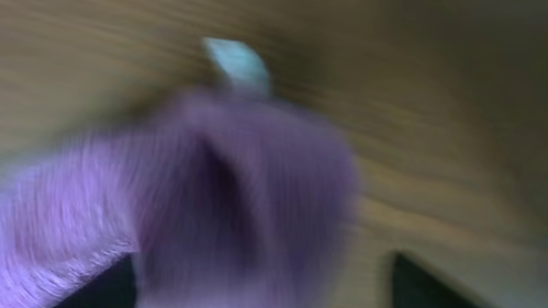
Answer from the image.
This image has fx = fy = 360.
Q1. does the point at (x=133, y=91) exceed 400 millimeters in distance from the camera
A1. No.

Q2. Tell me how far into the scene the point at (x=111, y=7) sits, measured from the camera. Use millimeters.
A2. Roughly 212 millimeters from the viewpoint.

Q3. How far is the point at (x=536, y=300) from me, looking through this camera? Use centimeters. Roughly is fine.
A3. Its depth is about 27 centimeters.

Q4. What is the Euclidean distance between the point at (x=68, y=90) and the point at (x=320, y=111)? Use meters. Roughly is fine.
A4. 0.16 meters

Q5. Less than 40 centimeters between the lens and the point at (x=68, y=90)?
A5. Yes.

